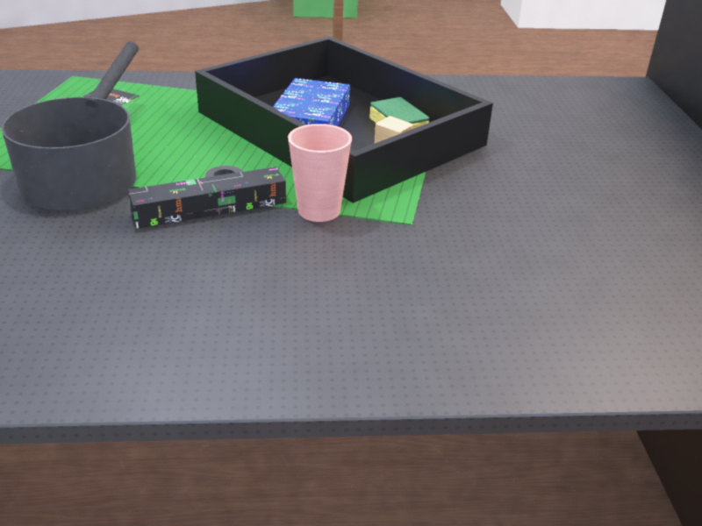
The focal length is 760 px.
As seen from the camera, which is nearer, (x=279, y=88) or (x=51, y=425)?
(x=51, y=425)

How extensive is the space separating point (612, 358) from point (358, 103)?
0.72 meters

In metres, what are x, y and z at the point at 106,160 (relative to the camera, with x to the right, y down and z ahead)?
(-0.332, -0.139, 1.032)

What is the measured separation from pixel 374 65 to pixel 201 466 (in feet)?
2.75

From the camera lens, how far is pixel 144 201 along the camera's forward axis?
1.00 metres

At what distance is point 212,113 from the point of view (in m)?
1.29

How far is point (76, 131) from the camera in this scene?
1.15 meters

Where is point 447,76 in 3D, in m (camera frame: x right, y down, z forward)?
(0.193, -0.371, 1.510)

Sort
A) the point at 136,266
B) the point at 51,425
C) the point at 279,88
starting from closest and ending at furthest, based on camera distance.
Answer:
the point at 51,425, the point at 136,266, the point at 279,88

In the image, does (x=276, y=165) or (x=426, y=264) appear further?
(x=276, y=165)

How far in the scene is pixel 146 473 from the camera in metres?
1.48

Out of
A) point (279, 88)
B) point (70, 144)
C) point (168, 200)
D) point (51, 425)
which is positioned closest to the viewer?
point (51, 425)

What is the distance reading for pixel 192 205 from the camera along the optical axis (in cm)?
102.4

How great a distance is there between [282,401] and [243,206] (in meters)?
0.37

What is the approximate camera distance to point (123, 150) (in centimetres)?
105.5

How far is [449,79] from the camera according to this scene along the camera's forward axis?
1499mm

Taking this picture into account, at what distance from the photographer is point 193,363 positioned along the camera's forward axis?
806 mm

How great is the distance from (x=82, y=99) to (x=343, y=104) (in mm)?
430

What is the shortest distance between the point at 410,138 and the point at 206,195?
1.009 feet

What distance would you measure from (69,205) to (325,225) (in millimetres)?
351

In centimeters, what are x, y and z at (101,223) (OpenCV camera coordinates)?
(-33.7, -5.4, 102.5)

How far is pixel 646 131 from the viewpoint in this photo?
1.33 metres

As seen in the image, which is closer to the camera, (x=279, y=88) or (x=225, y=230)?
(x=225, y=230)
